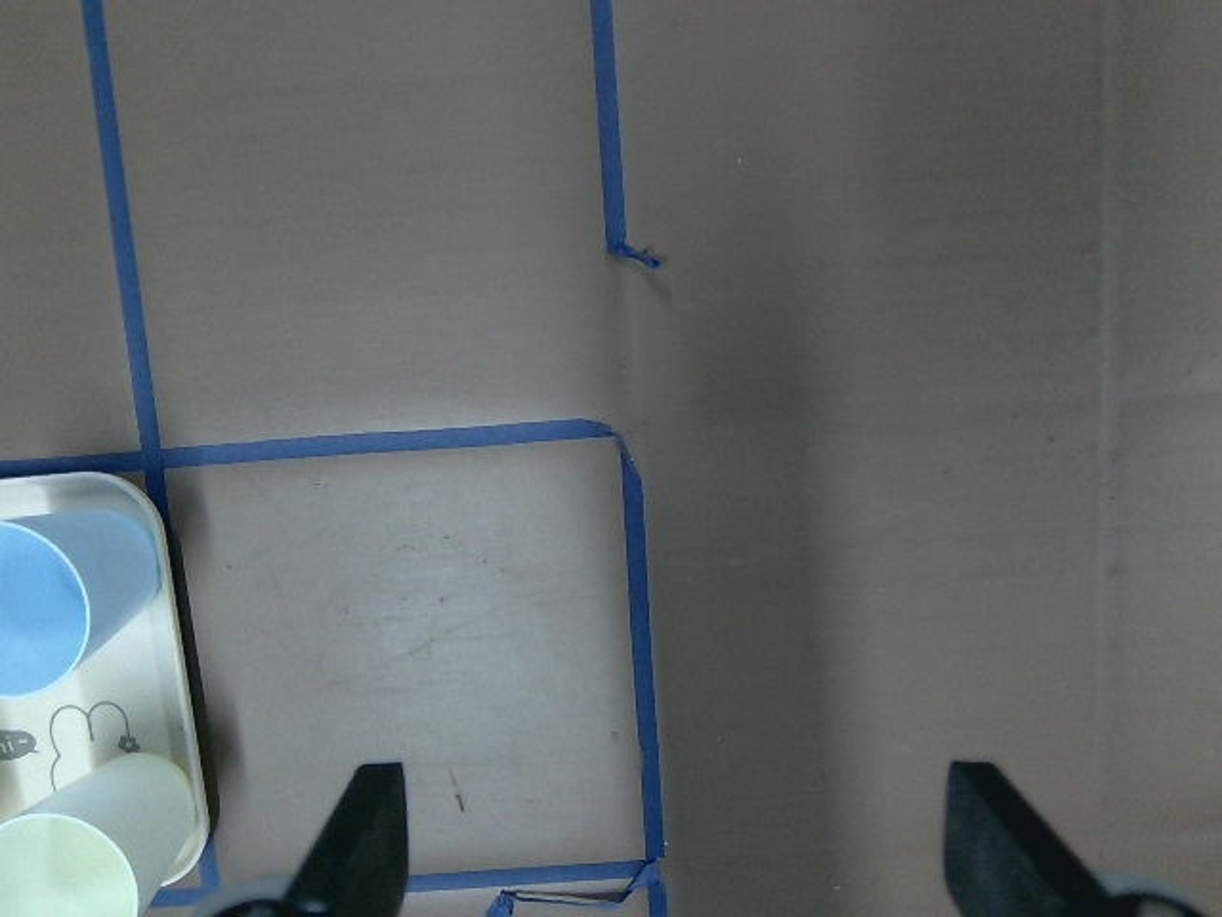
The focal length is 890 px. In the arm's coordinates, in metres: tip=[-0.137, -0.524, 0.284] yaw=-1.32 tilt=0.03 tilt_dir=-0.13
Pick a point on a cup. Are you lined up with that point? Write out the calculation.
Cup: pixel (79, 572)
Spot straight below the gripper: (638, 526)
Offset right in the image ≈ -0.239 m
Offset up in the image ≈ -0.002 m
Image right, in the arm's axes = (cos(yaw), sin(yaw)) = (cos(-1.32), sin(-1.32)) = (0.248, -0.969)
Image up, in the arm's axes = (-sin(yaw), cos(yaw)) = (0.969, 0.248)
Move = offset right × image right + offset up × image up = -0.239 × (0.248, -0.969) + (-0.002) × (0.969, 0.248) = (-0.061, 0.231) m
New position = tip + move = (-0.137, -0.524) + (-0.061, 0.231) = (-0.198, -0.293) m
Length of the move = √((-0.061)² + 0.231²) = 0.239 m
Lined up (within 0.02 m)? 0.239 ≥ 0.02, so no
